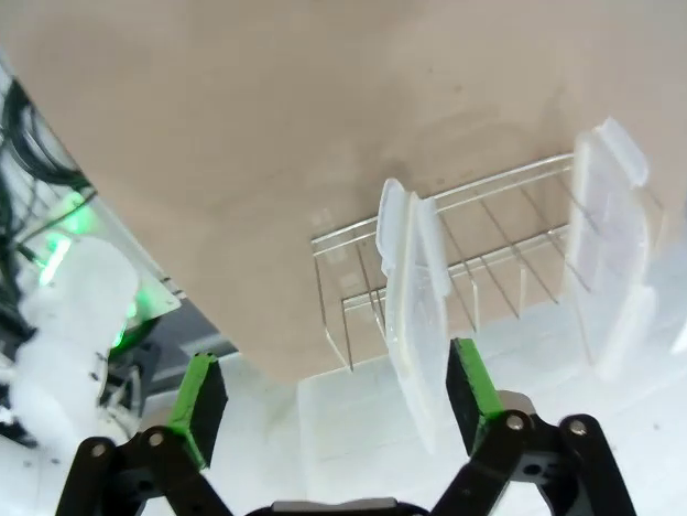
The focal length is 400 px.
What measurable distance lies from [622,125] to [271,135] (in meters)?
0.312

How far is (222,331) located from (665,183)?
20.56 inches

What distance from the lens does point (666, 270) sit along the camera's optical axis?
1.415m

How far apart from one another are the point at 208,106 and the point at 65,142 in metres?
0.129

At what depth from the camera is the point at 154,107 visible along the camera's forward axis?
260 mm

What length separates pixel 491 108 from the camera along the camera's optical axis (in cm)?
28.4

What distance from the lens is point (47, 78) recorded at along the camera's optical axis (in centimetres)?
22.6

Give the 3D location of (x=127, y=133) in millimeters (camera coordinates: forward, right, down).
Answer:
(269, -167, -96)

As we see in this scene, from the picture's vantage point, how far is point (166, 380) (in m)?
2.044

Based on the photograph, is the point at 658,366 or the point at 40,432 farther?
the point at 658,366

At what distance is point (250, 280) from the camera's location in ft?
1.236

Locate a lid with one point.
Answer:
(416,314)

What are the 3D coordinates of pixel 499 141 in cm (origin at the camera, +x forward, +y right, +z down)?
(30.3, 12.7, -9.6)

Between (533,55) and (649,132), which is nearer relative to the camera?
(533,55)

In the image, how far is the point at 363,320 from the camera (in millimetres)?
429

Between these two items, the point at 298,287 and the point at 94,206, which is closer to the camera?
the point at 298,287

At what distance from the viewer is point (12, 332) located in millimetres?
354

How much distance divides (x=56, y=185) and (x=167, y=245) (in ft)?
0.762
